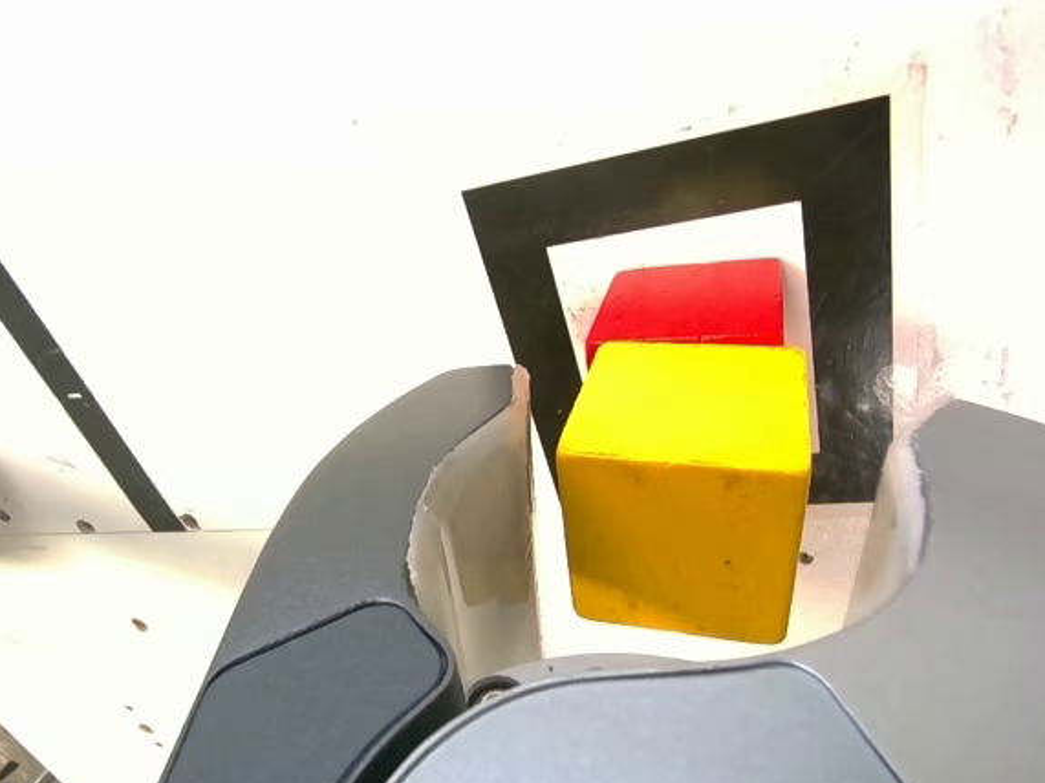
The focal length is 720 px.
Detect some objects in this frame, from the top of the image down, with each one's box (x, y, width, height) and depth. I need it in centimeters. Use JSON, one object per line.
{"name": "red cube", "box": [586, 258, 197, 110], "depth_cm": 15.5}
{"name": "yellow cube", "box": [558, 342, 253, 302], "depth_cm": 11.1}

